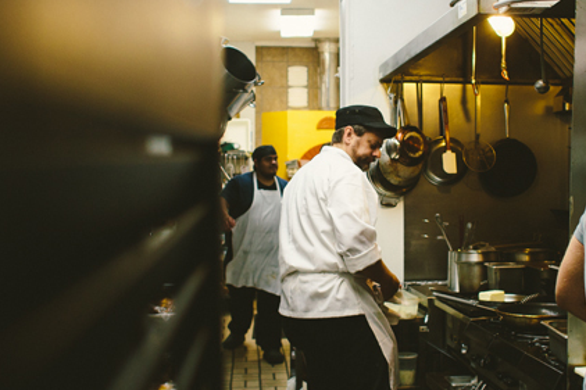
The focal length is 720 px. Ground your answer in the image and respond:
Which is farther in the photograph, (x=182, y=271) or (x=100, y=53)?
(x=182, y=271)

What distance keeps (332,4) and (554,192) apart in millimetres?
5040

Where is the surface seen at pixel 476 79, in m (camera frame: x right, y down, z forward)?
(1.10, -0.68, 4.19)

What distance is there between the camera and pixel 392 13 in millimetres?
4414

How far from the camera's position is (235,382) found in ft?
17.0

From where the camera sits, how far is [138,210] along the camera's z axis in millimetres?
488

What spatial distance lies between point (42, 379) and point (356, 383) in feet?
8.76

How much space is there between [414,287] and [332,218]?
150cm

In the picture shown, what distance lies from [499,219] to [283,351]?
2530mm

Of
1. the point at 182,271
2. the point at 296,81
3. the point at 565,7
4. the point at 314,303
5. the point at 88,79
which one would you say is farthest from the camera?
the point at 296,81

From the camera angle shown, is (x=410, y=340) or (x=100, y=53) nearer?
(x=100, y=53)

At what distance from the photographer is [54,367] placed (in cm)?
30

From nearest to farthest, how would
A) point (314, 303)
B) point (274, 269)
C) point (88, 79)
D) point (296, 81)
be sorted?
point (88, 79) < point (314, 303) < point (274, 269) < point (296, 81)

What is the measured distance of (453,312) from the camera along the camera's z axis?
123 inches

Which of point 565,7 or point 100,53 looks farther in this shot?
point 565,7

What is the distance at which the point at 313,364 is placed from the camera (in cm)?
294

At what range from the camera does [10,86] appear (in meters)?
0.25

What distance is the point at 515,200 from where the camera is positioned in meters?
4.37

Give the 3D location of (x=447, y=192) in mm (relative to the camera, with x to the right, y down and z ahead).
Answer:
(954, -17, 4350)

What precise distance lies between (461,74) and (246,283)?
7.32 ft

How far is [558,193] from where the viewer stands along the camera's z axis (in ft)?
14.3

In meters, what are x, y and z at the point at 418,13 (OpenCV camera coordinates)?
(0.79, -1.13, 4.43)

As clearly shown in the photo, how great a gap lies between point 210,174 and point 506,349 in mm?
1946
